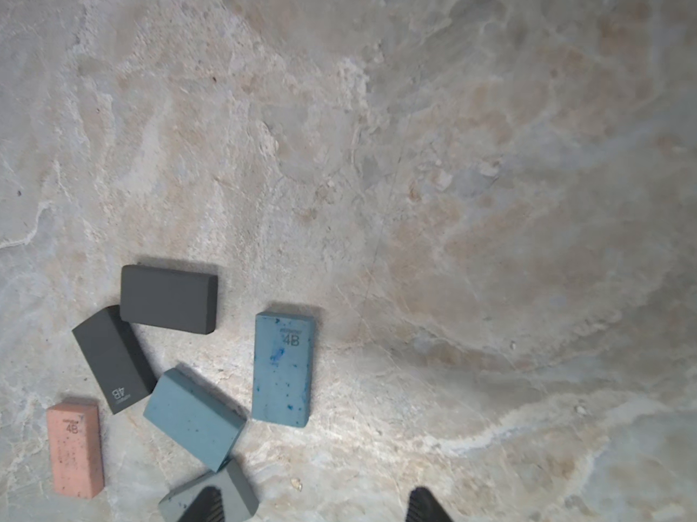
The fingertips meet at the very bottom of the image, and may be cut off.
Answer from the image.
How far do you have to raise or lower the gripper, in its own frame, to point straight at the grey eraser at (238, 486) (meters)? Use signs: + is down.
0.060
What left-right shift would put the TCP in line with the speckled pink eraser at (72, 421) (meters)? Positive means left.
0.125
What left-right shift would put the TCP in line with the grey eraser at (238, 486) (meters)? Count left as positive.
0.038
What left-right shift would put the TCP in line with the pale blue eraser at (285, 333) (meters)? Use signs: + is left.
0.015
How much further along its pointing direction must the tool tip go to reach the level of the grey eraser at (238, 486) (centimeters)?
5.3
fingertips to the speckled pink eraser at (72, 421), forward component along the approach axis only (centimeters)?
7.6
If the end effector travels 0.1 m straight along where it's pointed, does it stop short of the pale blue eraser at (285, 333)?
No
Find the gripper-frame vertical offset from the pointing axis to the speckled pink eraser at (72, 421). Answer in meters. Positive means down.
0.045
